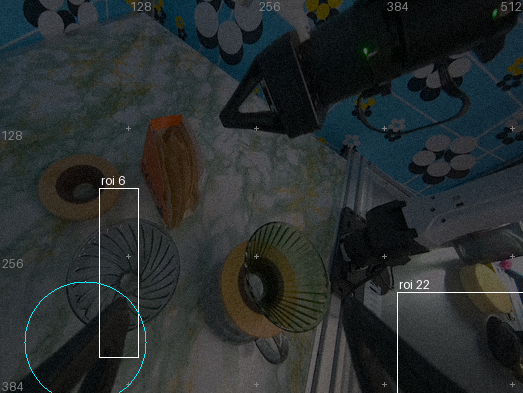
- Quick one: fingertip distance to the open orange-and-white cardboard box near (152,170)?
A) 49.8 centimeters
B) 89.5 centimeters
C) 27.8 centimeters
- C) 27.8 centimeters
